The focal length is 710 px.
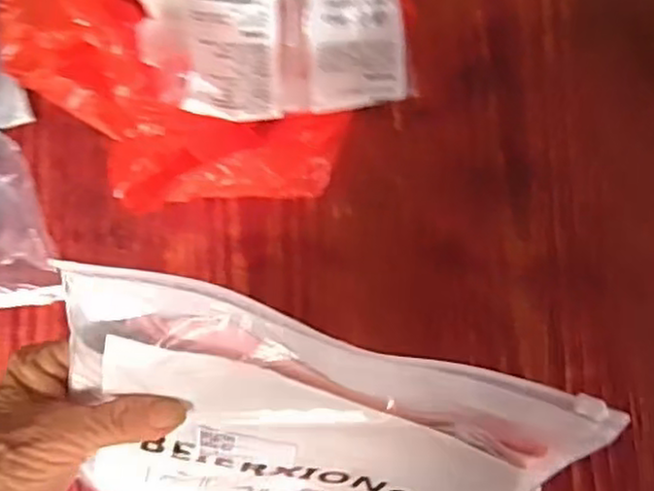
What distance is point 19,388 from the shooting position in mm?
339

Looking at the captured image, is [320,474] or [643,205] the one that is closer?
[320,474]

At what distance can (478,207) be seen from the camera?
0.550 meters

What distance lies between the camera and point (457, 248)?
54.8 centimetres

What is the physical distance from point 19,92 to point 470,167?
1.203ft

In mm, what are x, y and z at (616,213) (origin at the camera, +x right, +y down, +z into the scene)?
(230, -26, 546)

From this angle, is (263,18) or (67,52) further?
(67,52)

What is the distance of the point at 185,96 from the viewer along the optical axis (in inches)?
19.10

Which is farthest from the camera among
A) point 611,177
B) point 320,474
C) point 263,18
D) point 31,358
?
point 611,177

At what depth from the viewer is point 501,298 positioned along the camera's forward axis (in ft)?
1.780

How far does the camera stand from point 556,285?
54.1 cm

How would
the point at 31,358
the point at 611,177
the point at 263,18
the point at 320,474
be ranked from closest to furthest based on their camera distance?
the point at 31,358 < the point at 320,474 < the point at 263,18 < the point at 611,177

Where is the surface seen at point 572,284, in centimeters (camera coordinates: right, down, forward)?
(19.3, 3.0, 54.1)

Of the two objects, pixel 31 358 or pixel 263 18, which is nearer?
pixel 31 358

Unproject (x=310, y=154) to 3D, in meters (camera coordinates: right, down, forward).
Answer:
(-0.011, -0.069, 0.537)

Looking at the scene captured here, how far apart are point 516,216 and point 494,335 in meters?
0.095

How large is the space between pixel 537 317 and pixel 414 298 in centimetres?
9.6

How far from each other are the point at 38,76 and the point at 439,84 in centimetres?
32.0

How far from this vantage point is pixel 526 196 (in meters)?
0.550

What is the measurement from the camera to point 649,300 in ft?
1.745

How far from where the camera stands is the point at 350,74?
51.6 cm

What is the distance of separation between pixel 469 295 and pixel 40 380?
1.055 feet

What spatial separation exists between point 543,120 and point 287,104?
208mm
